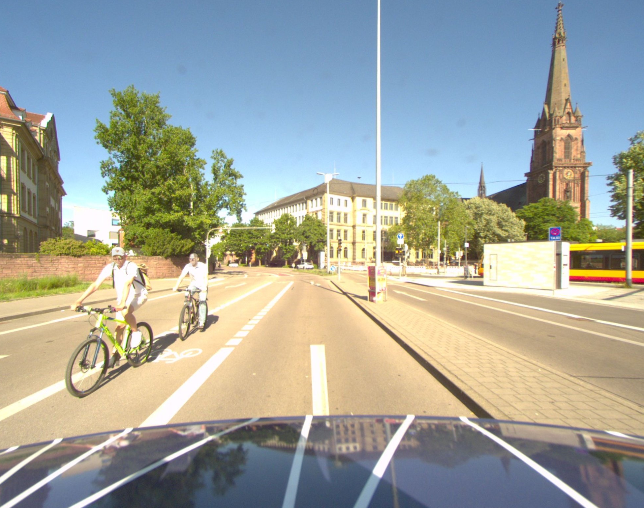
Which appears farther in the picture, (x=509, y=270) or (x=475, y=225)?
(x=475, y=225)

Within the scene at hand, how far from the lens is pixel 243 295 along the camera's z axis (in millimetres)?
15710

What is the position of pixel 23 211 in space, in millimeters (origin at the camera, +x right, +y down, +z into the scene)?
(-31699, -4522, 30618)

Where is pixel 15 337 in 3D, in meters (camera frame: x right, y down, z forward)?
(-7.69, 2.09, 7.09)

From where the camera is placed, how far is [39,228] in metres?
37.5

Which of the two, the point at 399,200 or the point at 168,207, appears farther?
the point at 399,200

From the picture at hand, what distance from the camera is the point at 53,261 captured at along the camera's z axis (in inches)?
848

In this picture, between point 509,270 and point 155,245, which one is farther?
point 155,245

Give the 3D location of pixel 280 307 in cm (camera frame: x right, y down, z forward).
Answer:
(-163, 207, 1144)

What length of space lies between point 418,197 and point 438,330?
64387 millimetres

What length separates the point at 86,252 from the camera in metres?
23.4

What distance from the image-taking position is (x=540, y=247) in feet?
58.3

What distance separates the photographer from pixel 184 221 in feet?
98.9

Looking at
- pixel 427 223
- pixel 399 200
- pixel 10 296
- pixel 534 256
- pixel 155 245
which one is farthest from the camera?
pixel 399 200

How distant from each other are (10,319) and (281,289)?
475 inches

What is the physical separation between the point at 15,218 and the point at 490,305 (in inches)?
1607

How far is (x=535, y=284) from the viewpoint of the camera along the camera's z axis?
17.9 metres

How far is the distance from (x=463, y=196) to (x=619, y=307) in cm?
5830

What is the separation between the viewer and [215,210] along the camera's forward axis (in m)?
35.1

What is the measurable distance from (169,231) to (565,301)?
3183 centimetres

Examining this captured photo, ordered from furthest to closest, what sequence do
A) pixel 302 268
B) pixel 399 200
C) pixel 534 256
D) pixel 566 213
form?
pixel 566 213 → pixel 399 200 → pixel 302 268 → pixel 534 256

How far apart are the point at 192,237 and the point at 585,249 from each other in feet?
119

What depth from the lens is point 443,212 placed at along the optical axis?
6255cm
